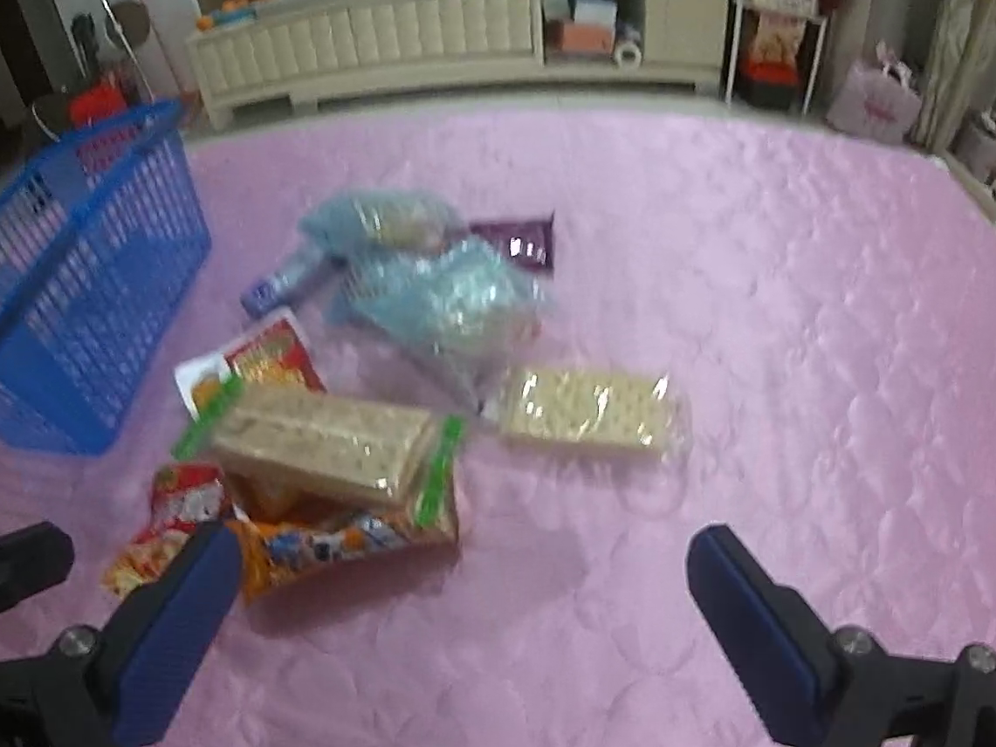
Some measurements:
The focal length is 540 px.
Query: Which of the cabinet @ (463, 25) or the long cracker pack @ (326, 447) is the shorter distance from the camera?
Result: The long cracker pack, it seems.
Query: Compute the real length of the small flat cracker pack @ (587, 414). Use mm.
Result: Looks like 104mm.
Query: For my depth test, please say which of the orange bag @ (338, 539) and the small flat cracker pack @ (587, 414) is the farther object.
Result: The small flat cracker pack is more distant.
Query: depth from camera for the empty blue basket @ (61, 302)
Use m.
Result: I'd say 0.214m.
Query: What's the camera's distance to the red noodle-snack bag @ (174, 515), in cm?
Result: Looks like 23.7cm.
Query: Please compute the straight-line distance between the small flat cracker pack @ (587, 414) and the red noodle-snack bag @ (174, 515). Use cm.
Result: About 21.5cm, straight-line.
